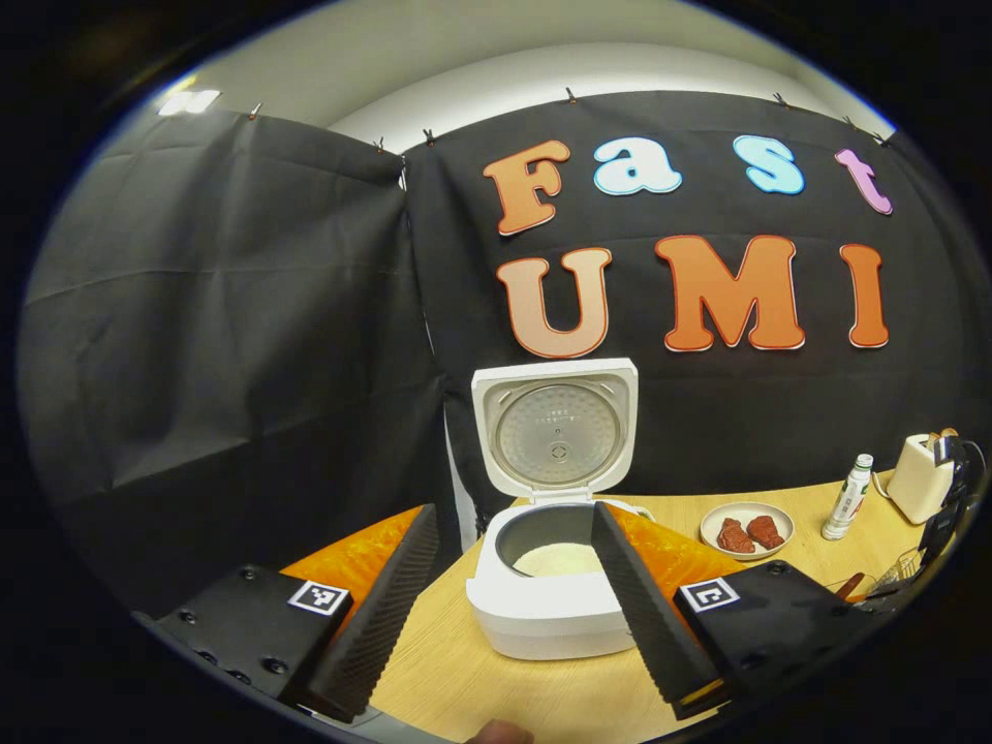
### How far off is the lid at <553, 406> from whoever took this picture in mm?
464

### Judging by the image, how wide do you think the lid at <553, 406> is in mm?
231

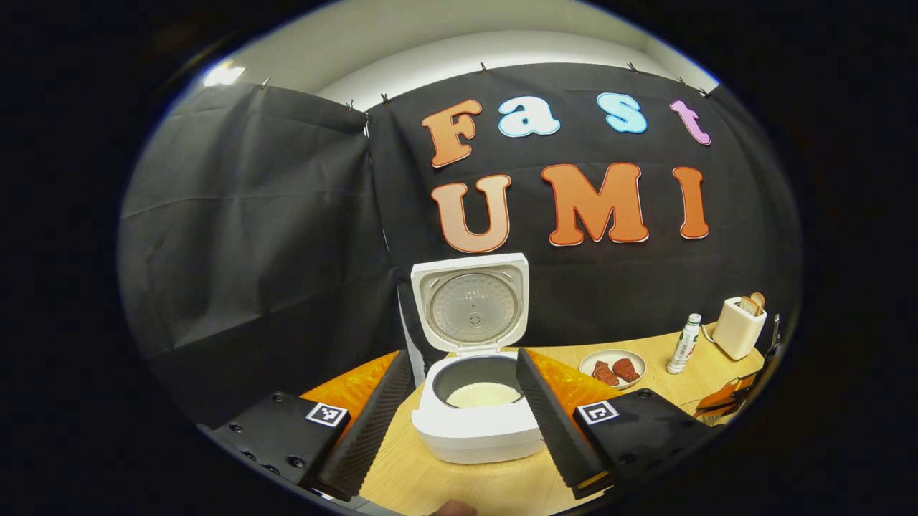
### How far off is the lid at <470, 289> from whoever took this picture in mm?
457

